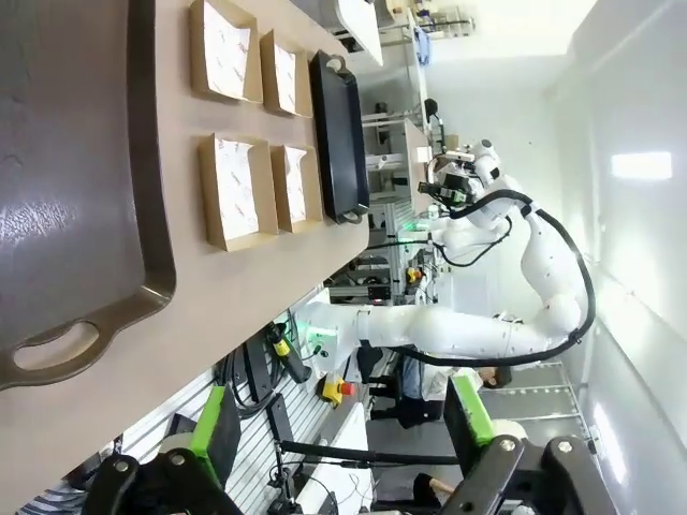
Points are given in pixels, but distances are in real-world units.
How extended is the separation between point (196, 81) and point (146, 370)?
33.5 cm

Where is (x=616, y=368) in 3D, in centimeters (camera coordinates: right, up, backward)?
(256.9, -99.5, -292.4)

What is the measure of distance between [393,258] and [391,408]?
163.7 centimetres

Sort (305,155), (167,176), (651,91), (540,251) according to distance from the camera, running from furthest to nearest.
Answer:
(651,91), (540,251), (305,155), (167,176)

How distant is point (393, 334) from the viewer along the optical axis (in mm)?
999

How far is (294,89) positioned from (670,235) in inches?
106.53

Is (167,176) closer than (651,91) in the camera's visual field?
Yes

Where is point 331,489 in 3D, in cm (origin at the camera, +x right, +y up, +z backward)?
(-3.5, -65.3, -98.7)

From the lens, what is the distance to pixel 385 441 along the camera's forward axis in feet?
12.069

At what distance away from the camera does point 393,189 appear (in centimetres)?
286.5

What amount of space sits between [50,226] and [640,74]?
3.329 meters

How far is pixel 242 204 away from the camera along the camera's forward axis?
52.3 centimetres

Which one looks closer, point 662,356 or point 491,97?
point 662,356

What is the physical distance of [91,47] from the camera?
0.868 ft

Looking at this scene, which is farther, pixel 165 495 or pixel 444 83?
pixel 444 83

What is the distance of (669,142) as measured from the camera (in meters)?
1.863

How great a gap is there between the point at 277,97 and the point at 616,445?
3.863 m

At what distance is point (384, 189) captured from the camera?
287.8 cm

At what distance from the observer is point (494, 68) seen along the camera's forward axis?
3896 millimetres

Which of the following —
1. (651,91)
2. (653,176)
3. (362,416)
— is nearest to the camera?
(362,416)

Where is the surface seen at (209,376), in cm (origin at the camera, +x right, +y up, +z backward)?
(-24.5, -20.8, -66.6)

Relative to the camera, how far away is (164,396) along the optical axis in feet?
1.197

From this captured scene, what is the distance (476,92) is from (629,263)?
2.721 metres
